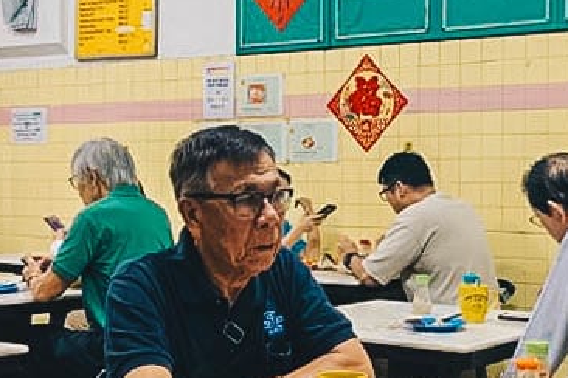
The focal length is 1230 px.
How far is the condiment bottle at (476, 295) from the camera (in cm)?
474.2
